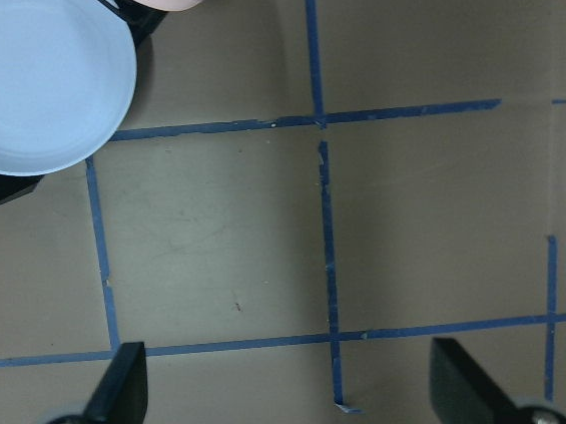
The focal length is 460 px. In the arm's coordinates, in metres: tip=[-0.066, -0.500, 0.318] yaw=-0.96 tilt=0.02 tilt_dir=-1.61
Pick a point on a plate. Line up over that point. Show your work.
Plate: at (30, 62)
Going straight down, the gripper lands at: (256, 200)
Gap right in the image ≈ -0.215 m
Gap up in the image ≈ 0.143 m
Image right, in the arm's axes = (cos(yaw), sin(yaw)) = (cos(-0.96), sin(-0.96)) = (0.574, -0.819)
Image up, in the arm's axes = (-sin(yaw), cos(yaw)) = (0.819, 0.574)
Move = gap right × image right + gap up × image up = -0.215 × (0.574, -0.819) + 0.143 × (0.819, 0.574) = (-0.006, 0.258) m
Goal = tip + move = (-0.066, -0.500) + (-0.006, 0.258) = (-0.072, -0.242) m
Length of the move = √((-0.006)² + 0.258²) = 0.258 m
Lined up already (within 0.02 m)? 0.258 ≥ 0.02, so no
